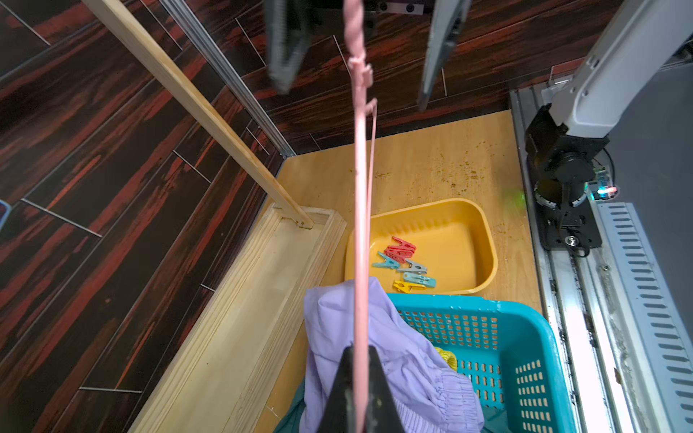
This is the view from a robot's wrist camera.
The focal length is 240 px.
- If I'm looking through this camera, how far away is the surface at (x=594, y=348) (meters)? Reply in plain English.
- Roughly 0.305 m.
- Does the gap between the lens and the surface at (x=328, y=125) exceed 0.46 m?
- yes
- Is the surface at (x=213, y=213) nearer the camera than the surface at (x=279, y=186), or is it the reverse? Reply in plain English.
- Closer: the surface at (x=279, y=186)
- Estimate how far from the lens the surface at (x=594, y=224) is. Report lengths in meters. Reply in plain English.
- Somewhere near 0.360 m.
- Depth reading at the surface at (x=85, y=86) (meters)? Reply in plain English.
- It's roughly 0.450 m from the lens.
- Under 0.8 m from the camera, the surface at (x=70, y=309)?
- yes
